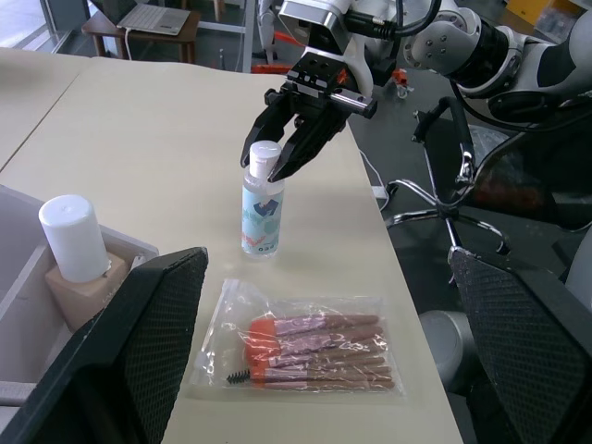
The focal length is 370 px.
the spot at pixel 55,314 to the spot at pixel 28,206 dist (centimeters): 7
the spot at pixel 55,314 depth value (centimeters): 22
the spot at pixel 51,228 camera distance (centimeters): 17
the spot at pixel 23,214 or the spot at pixel 586,342 farther away: spot at pixel 23,214
